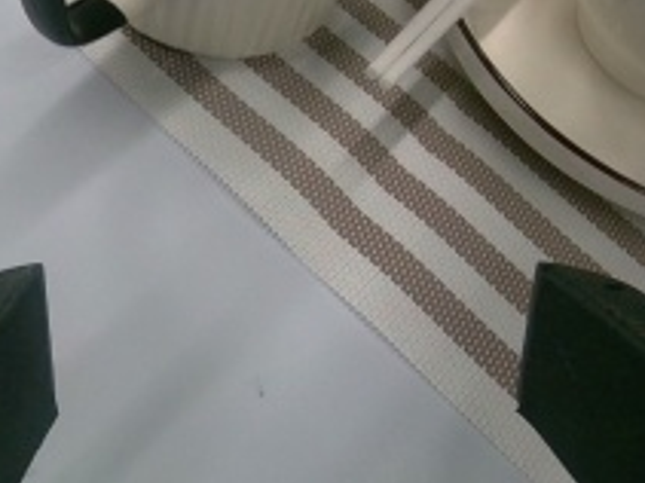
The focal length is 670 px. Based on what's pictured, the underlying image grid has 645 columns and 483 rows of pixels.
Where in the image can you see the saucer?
(631,172)

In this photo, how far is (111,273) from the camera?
16.7 centimetres

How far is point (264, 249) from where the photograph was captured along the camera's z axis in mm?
185

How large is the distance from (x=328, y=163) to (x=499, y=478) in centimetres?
9.8

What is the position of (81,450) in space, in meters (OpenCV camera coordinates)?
(-0.056, 0.049, 0.146)

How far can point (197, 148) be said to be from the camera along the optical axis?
0.191m

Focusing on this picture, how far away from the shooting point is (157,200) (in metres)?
0.180

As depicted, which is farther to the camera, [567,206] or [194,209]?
[567,206]

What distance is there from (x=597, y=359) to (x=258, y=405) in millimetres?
101

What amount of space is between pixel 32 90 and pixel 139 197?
0.151ft

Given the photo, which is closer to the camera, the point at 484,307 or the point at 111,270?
the point at 111,270

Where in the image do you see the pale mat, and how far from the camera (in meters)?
(261, 132), 0.200 meters

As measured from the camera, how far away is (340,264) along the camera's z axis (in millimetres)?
189

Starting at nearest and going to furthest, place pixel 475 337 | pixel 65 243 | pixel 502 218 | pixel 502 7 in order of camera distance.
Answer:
pixel 65 243 < pixel 475 337 < pixel 502 218 < pixel 502 7

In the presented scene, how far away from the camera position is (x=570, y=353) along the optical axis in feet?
0.274

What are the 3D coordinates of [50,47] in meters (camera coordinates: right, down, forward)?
(-0.082, -0.059, 0.191)

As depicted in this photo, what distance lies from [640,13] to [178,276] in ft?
0.483

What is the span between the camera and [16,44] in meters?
0.188

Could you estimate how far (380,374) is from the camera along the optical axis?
0.179 meters
